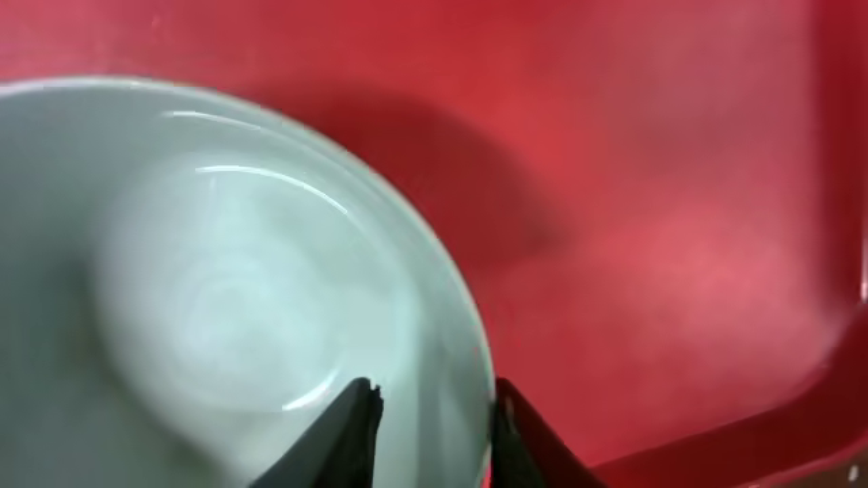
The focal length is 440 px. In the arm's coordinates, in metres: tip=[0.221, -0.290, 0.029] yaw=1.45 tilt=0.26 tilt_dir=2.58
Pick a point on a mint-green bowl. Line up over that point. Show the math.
Mint-green bowl: pixel (232, 273)
Where the gripper would land: (423, 359)
Offset right in the image ≈ -0.050 m
Offset up in the image ≈ 0.020 m
Image right, in the arm's axes = (cos(yaw), sin(yaw)) = (cos(1.45), sin(1.45)) = (0.121, 0.993)
Image up, in the arm's axes = (-sin(yaw), cos(yaw)) = (-0.993, 0.121)
Move = offset right * image right + offset up * image up = -0.050 * (0.121, 0.993) + 0.020 * (-0.993, 0.121) = (-0.026, -0.047) m
New position = tip + move = (0.221, -0.290) + (-0.026, -0.047) = (0.195, -0.337) m
Length of the move = sqrt((-0.026)^2 + (-0.047)^2) = 0.054 m
Lined up already (within 0.02 m)? 0.054 >= 0.02, so no
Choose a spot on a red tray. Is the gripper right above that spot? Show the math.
Red tray: pixel (651, 204)
Where the gripper would land: (423, 359)
Offset right in the image ≈ 0.068 m
Offset up in the image ≈ 0.037 m
Image right, in the arm's axes = (cos(yaw), sin(yaw)) = (cos(1.45), sin(1.45)) = (0.121, 0.993)
Image up, in the arm's axes = (-sin(yaw), cos(yaw)) = (-0.993, 0.121)
Move = offset right * image right + offset up * image up = 0.068 * (0.121, 0.993) + 0.037 * (-0.993, 0.121) = (-0.029, 0.072) m
New position = tip + move = (0.221, -0.290) + (-0.029, 0.072) = (0.192, -0.218) m
Length of the move = sqrt((-0.029)^2 + 0.072^2) = 0.078 m
Lined up (within 0.02 m)? 0.078 >= 0.02, so no
